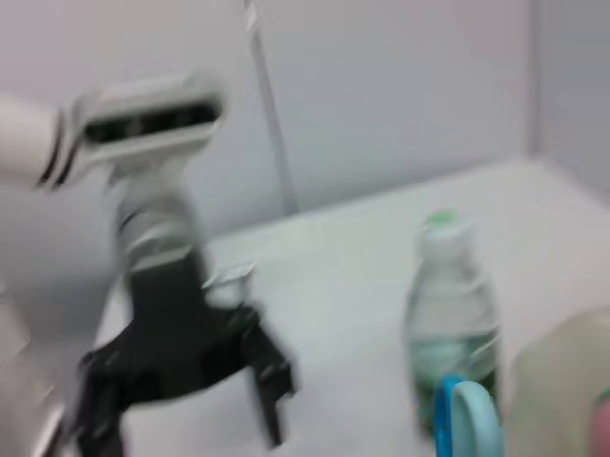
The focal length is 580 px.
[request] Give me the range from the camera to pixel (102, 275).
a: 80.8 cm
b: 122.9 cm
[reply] a
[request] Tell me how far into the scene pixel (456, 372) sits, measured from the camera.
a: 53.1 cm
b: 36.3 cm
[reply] b
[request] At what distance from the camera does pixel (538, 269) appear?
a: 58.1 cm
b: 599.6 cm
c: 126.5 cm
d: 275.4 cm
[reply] a
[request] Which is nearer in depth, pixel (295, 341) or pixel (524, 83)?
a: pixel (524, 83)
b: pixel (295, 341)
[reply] b
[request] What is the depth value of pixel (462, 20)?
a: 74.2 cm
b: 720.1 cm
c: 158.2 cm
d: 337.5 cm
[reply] a
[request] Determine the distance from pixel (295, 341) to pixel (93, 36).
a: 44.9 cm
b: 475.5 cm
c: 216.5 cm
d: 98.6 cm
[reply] a
